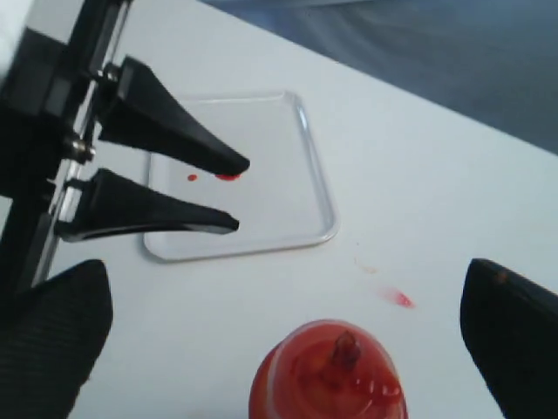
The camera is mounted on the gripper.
Prompt: How far do I shift left or right to line up with the white tray at <323, 210>?
a) right by 5 centimeters b) left by 5 centimeters
Response: a

Prompt: What forward distance along the approach axis separates the fingertips from the white tray at <323, 210>?
a) 35 centimeters b) 91 centimeters c) 56 centimeters d) 149 centimeters
Response: a

